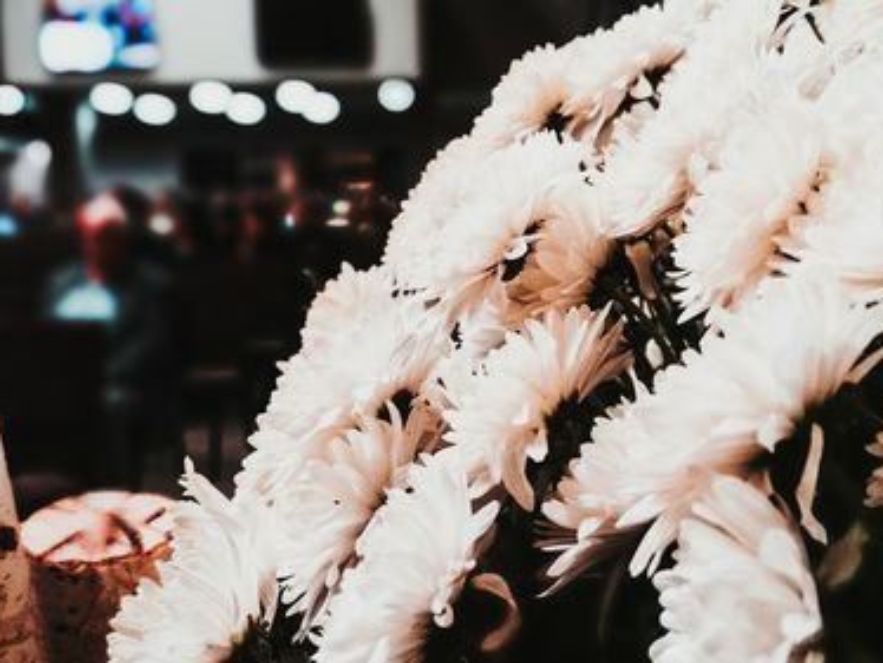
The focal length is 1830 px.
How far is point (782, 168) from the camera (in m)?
0.510
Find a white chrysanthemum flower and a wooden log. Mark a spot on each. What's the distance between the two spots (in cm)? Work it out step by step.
White chrysanthemum flower: pixel (714, 421), depth ≈ 46.5 cm
Wooden log: pixel (93, 565), depth ≈ 71.6 cm
Offset in the image plane ≈ 21.5 cm
Depth offset = 71.6 − 46.5 = 25.1 cm
Distance = √(offset in the image plane² + depth offset²) = √(21.5² + 25.1²) = 33.0 cm
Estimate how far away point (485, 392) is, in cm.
53.4
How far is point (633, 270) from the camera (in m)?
0.583
